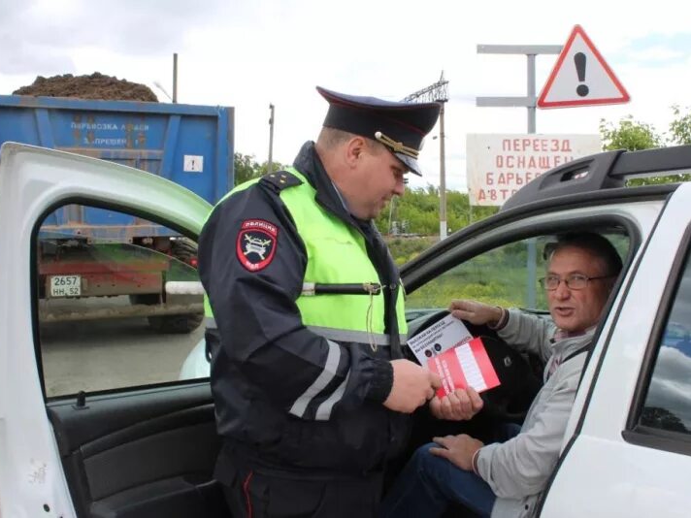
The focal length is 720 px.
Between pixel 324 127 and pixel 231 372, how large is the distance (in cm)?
65

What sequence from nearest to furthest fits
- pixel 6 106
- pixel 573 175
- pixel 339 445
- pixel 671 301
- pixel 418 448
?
pixel 671 301
pixel 339 445
pixel 573 175
pixel 418 448
pixel 6 106

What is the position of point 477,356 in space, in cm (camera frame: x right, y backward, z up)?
(42, -231, -31)

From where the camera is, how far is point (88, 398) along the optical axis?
2.03m

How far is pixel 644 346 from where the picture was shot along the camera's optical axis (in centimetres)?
138

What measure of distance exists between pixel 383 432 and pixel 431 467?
0.66 m

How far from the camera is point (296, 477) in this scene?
1698 mm

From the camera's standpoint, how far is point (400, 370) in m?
1.65

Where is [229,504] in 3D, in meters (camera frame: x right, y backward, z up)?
(-0.31, -1.94, -0.66)

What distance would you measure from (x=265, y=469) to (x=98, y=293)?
1.05m

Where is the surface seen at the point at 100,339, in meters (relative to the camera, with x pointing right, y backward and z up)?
(-0.81, -2.38, -0.27)

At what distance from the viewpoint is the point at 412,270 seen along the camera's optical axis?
2472 mm

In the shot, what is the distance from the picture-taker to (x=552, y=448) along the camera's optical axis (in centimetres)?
172

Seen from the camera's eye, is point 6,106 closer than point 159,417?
No

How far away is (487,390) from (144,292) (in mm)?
1281

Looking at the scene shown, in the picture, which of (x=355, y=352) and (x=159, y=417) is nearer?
(x=355, y=352)

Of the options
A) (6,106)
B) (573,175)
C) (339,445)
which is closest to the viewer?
(339,445)

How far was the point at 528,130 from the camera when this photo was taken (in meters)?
5.31

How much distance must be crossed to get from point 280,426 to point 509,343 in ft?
4.15

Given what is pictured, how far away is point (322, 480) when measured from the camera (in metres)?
1.71

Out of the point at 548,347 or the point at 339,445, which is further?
the point at 548,347

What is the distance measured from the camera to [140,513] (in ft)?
6.40

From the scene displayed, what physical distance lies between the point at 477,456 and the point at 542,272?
0.75 metres
